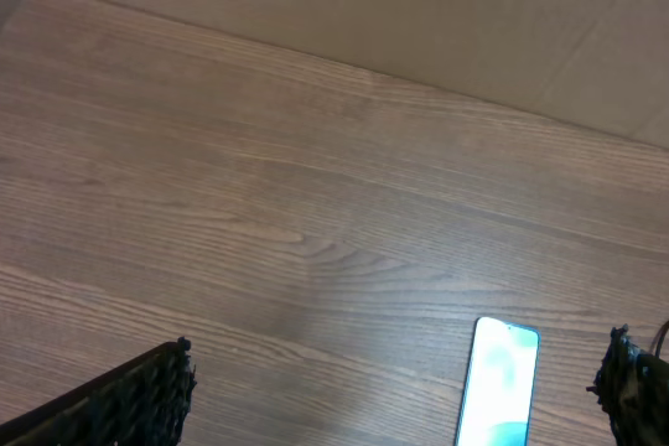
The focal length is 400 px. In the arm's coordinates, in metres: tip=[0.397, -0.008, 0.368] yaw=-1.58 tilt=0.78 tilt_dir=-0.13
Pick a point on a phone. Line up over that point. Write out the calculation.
Phone: pixel (502, 366)
Where the gripper would land: (343, 357)
Error right in the picture ≈ 0.179 m
Error up in the picture ≈ -0.008 m
Picture right, in the arm's axes = (cos(yaw), sin(yaw)) = (cos(-1.58), sin(-1.58)) = (-0.009, -1.000)
Picture up, in the arm's axes = (-sin(yaw), cos(yaw)) = (1.000, -0.009)
Move = error right × picture right + error up × picture up = 0.179 × (-0.009, -1.000) + (-0.008) × (1.000, -0.009) = (-0.010, -0.179) m
Goal = tip + move = (0.397, -0.008) + (-0.010, -0.179) = (0.387, -0.187) m
Distance to move = √((-0.010)² + (-0.179)²) = 0.179 m
Already lined up (within 0.02 m)? 0.179 ≥ 0.02, so no
